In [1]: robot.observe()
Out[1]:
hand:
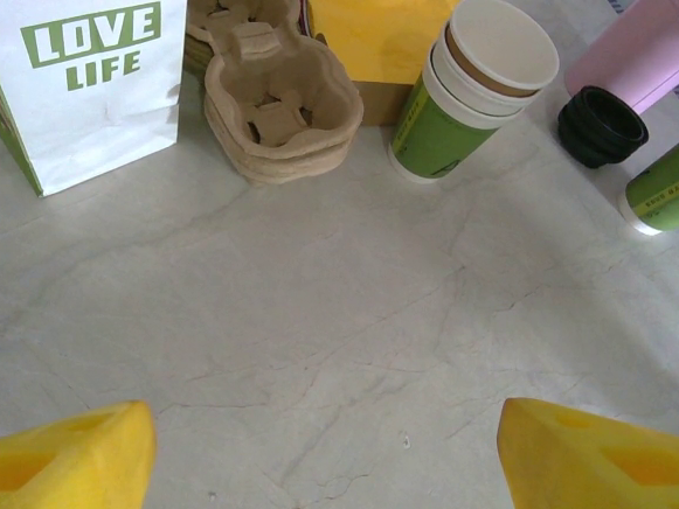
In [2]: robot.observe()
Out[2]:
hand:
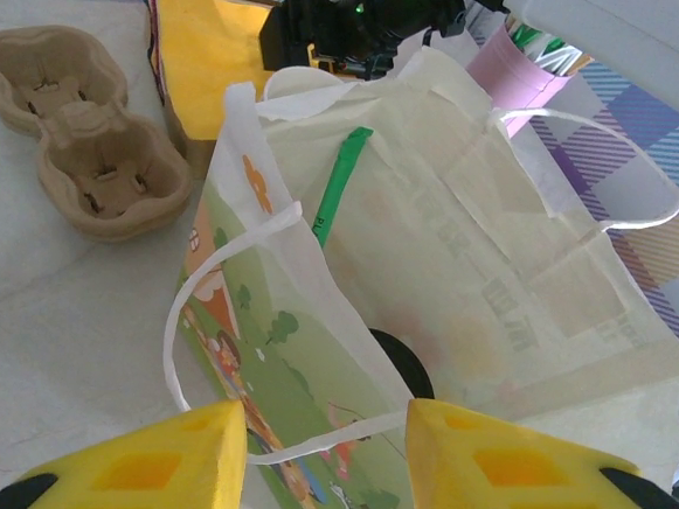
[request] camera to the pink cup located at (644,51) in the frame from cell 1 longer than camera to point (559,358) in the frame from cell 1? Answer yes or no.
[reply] yes
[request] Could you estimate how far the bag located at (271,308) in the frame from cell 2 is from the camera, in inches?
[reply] 9 in
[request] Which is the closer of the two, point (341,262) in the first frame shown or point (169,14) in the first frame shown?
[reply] point (169,14) in the first frame shown
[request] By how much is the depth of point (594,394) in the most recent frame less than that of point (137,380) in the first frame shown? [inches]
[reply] 2 in
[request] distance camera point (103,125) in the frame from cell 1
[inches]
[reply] 12 in
